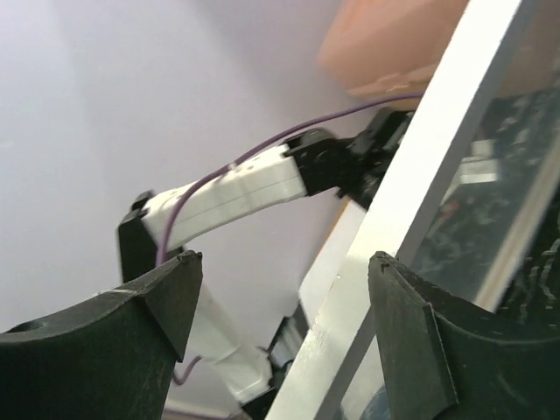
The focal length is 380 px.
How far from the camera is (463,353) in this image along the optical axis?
0.233ft

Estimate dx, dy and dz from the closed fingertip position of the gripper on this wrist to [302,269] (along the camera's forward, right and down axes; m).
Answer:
(0.742, 0.053, 0.120)

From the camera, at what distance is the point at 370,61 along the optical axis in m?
0.62

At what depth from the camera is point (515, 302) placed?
382 mm

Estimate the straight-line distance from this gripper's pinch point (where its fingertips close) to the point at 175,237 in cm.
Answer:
31.3

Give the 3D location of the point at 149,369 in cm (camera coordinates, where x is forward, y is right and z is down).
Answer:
(10.8, -3.7, 4.5)

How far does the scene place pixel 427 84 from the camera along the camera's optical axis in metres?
0.56

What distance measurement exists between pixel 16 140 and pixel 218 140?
365mm

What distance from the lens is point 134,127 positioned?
0.76 metres

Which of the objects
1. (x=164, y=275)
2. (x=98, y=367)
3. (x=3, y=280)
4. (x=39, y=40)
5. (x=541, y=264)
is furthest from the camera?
(x=3, y=280)

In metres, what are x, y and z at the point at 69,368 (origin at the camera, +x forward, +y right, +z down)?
(0.072, -0.039, 0.030)

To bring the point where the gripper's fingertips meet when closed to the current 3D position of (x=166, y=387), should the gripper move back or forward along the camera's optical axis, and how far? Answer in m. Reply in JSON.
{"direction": "back", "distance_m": 0.026}

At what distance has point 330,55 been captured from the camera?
702mm

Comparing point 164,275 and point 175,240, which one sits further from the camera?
point 175,240

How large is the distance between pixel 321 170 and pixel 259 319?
1.876 ft

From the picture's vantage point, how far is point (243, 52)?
0.79 meters

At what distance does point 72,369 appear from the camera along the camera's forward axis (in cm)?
7.3

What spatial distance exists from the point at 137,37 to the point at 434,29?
0.55 metres

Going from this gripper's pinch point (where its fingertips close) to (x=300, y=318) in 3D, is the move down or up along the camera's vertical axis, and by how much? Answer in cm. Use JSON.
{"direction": "down", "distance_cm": 22.3}

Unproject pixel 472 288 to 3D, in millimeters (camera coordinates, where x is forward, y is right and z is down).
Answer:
(408, 214, 87)

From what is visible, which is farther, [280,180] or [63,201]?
[63,201]

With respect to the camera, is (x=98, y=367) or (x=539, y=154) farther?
(x=539, y=154)

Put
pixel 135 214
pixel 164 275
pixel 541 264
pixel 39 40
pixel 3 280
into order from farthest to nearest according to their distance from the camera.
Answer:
pixel 3 280
pixel 39 40
pixel 135 214
pixel 541 264
pixel 164 275

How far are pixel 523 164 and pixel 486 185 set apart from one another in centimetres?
4.6

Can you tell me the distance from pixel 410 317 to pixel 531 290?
35.7cm

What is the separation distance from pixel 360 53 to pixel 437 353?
0.62 m

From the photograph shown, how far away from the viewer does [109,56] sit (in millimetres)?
733
